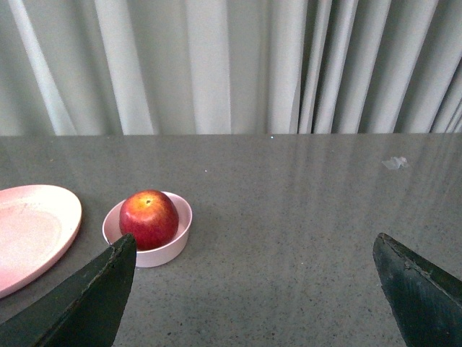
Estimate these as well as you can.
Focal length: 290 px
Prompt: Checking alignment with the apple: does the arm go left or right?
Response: Left

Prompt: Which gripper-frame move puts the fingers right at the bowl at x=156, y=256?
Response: Left 10.1 cm, down 19.3 cm, forward 18.1 cm

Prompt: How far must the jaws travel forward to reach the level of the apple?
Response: About 20.7 cm

